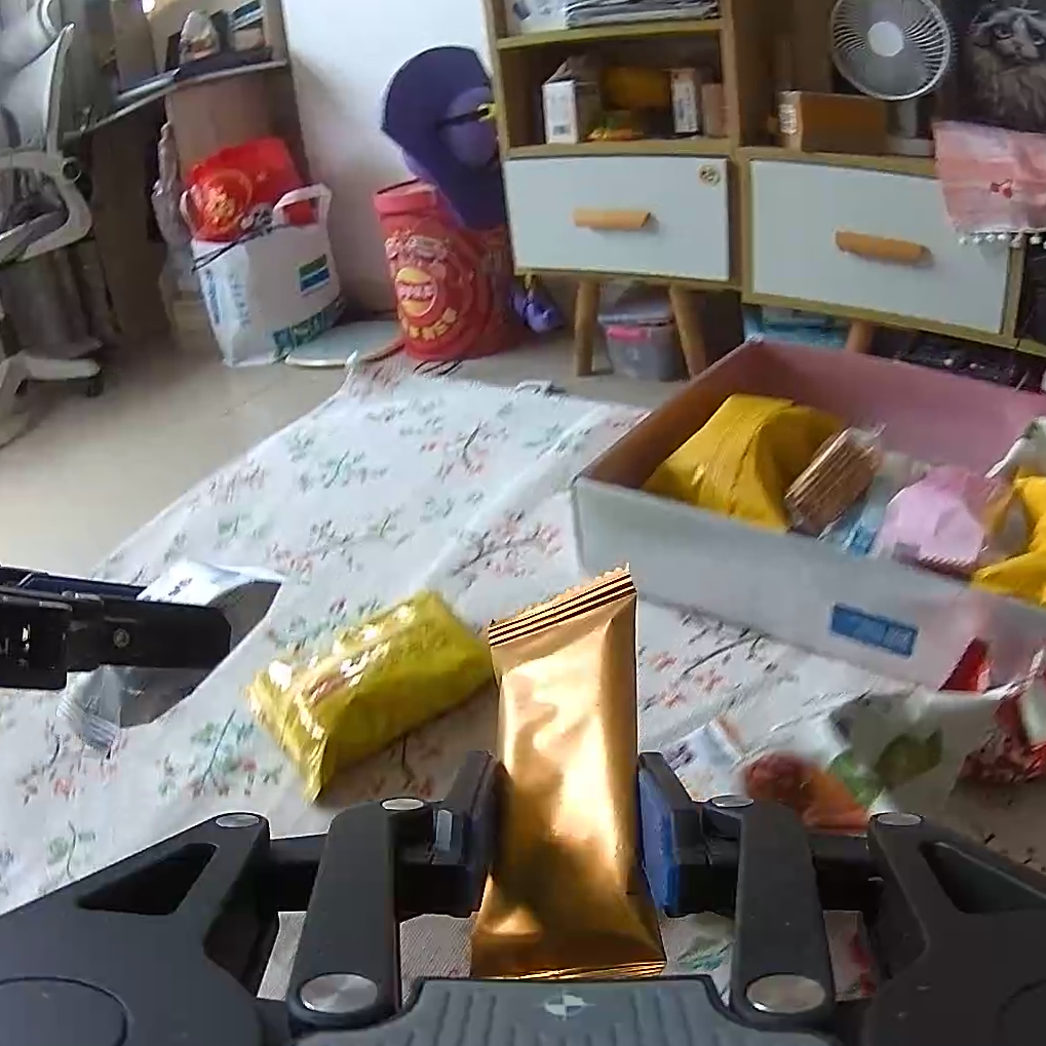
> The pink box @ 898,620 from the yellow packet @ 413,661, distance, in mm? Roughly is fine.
168
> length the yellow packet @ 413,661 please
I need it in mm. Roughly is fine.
81
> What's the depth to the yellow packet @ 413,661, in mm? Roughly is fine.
264
